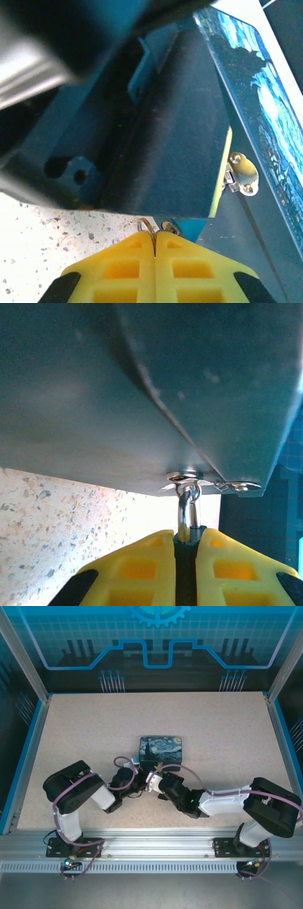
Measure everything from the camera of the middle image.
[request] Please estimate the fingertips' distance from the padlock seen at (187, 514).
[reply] 15 mm away.
